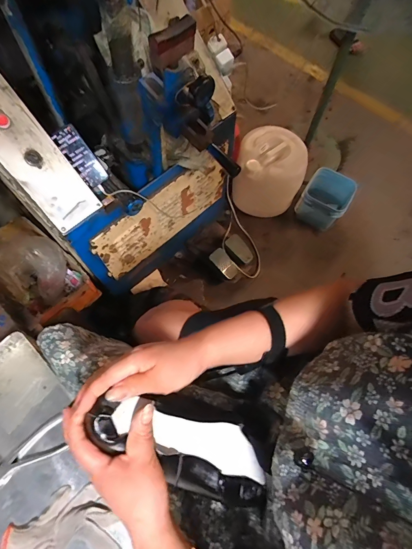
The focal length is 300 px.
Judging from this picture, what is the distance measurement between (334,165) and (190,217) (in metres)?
1.00

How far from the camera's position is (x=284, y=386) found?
0.41 meters

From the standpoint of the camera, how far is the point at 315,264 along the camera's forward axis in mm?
1655

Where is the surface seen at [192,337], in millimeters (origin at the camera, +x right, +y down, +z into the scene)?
(-16, 76, 363)

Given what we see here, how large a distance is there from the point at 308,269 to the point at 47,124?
1.35 m

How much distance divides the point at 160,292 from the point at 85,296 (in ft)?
0.84

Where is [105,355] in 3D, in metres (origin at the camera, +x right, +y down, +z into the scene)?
(-0.159, 0.129, 0.481)

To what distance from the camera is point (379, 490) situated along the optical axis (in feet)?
0.73

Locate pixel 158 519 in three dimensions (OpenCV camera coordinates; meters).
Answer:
(-0.047, 0.239, 0.296)

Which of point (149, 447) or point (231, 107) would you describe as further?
point (231, 107)

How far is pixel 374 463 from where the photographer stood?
23.2cm

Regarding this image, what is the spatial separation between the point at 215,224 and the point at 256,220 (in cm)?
22.6

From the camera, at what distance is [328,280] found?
66.16 inches

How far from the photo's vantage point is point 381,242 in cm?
157.6

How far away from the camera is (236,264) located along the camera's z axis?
1.37 meters

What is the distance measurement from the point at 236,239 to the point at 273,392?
3.374ft

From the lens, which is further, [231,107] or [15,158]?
[231,107]

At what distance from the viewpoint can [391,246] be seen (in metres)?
1.58

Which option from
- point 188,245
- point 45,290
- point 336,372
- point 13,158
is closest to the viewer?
point 336,372

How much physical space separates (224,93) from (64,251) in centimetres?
71.8

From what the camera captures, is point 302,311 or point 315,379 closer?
point 315,379

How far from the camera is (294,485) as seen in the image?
11.17 inches

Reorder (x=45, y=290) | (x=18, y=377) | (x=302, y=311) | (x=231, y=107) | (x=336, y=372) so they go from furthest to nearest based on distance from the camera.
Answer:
1. (x=45, y=290)
2. (x=231, y=107)
3. (x=18, y=377)
4. (x=302, y=311)
5. (x=336, y=372)
